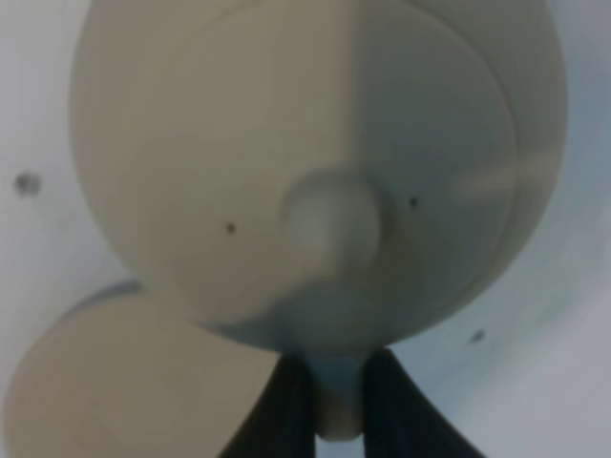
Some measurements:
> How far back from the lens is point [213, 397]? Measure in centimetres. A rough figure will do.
Point [213, 397] sits about 25 cm away.
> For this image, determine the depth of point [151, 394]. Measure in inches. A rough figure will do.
10 in from the camera.
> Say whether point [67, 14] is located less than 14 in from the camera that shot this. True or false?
true
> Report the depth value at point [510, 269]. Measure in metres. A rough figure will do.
Point [510, 269] sits about 0.28 m away.
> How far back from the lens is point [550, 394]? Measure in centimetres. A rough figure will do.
Its depth is about 31 cm.
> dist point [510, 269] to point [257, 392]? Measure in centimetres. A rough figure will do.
I'd say 13 cm.
